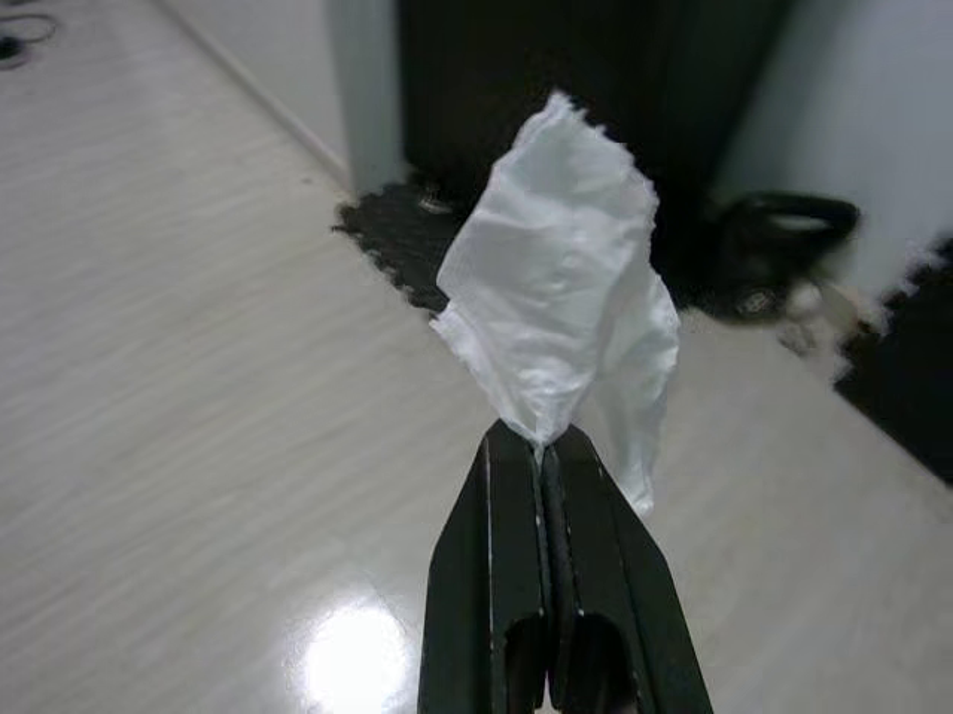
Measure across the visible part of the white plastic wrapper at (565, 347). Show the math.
Real span ≈ 4.8 cm
Edge pixels: (516, 431), (655, 197)
Span in the image = √((655 − 516)² + (431 − 197)²) = 272 px
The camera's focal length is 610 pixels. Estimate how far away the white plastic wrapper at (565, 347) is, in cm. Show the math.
Depth = focal length × real span / span in the image = 610 × 4.8 / 272 = 10.8 cm
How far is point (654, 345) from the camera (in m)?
0.12
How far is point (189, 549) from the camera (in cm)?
81.8
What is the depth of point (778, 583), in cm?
79.7
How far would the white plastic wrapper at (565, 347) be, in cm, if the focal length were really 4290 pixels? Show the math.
Depth = focal length × real span / span in the image = 4290 × 4.8 / 272 = 75.7 cm
